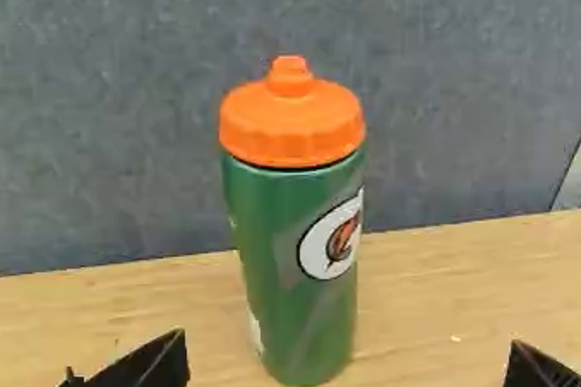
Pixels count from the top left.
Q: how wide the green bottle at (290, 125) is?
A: 6.8 centimeters
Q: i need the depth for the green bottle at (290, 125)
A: 17.4 centimeters
